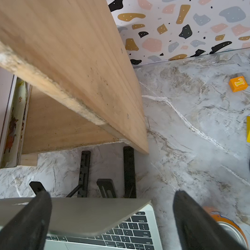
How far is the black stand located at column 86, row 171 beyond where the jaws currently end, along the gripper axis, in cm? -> Around 28 centimeters to go.
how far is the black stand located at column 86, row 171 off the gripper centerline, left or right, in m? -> I'd say 0.08 meters left.
